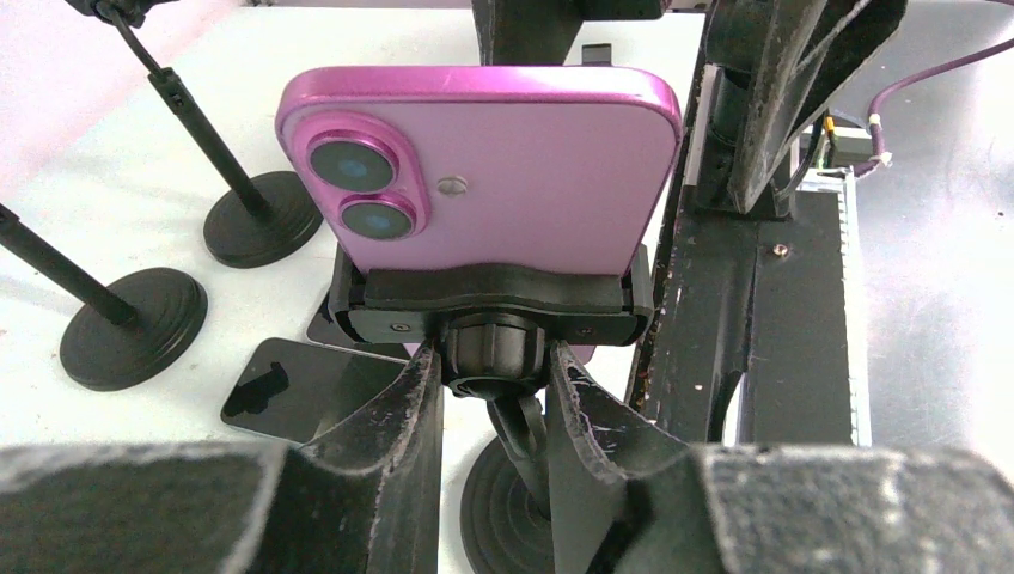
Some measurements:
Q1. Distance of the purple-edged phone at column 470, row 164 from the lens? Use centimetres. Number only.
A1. 9.2

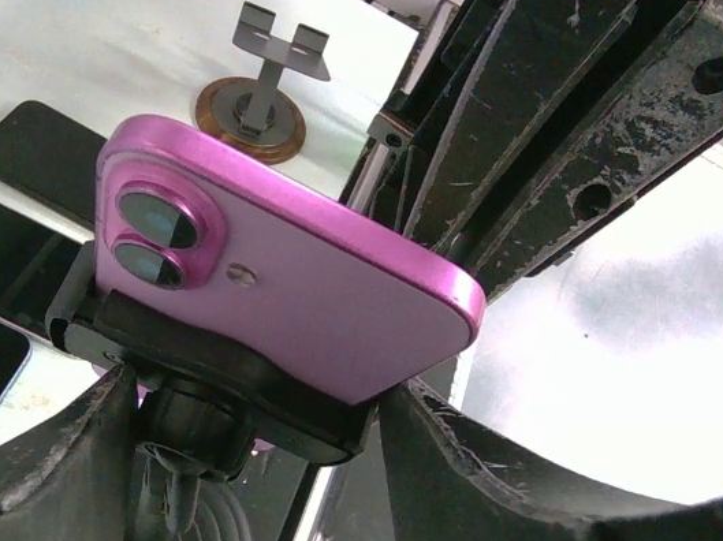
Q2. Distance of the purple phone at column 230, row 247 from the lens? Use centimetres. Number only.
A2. 10.1

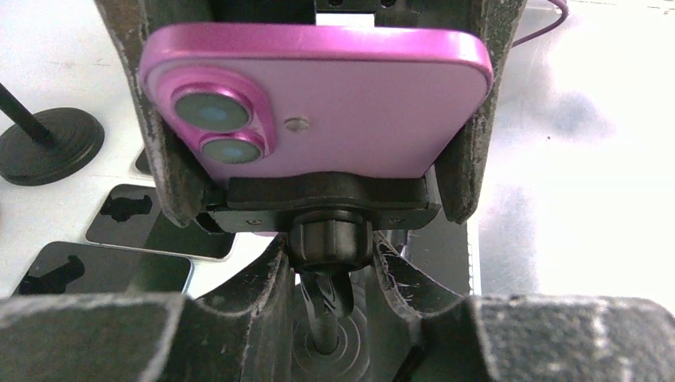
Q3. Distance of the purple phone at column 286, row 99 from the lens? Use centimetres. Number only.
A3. 7.2

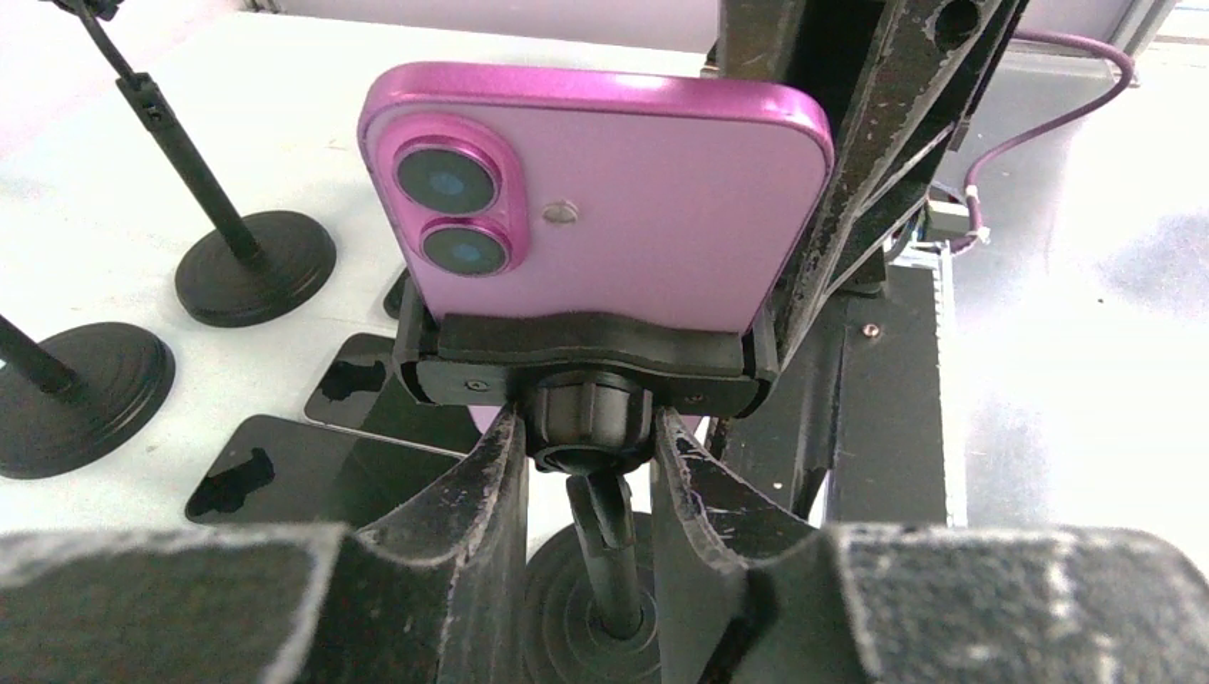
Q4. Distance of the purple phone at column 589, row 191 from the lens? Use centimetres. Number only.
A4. 9.3

